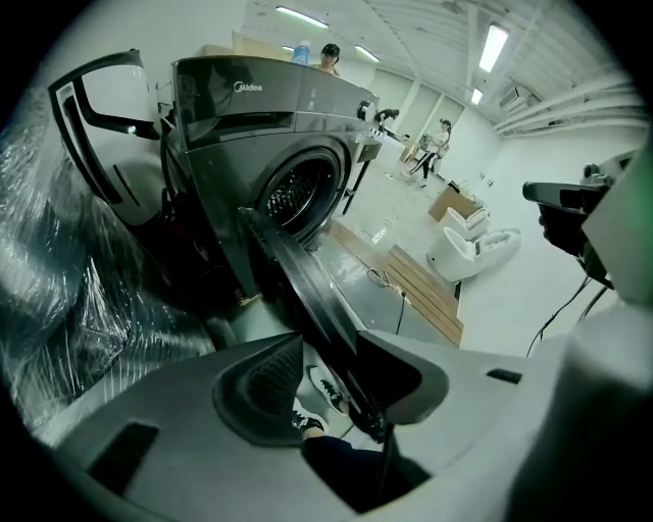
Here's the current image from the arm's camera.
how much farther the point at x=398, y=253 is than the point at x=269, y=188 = 115.2 cm.
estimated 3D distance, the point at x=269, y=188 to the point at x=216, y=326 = 55.4 cm.
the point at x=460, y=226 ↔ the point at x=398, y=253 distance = 136.1 cm.
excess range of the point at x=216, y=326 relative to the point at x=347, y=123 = 15.4 cm.
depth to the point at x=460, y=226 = 183.6 cm.
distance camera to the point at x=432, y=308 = 113.6 cm.
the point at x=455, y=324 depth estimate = 110.9 cm.
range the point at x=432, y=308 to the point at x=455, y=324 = 33.7 cm.
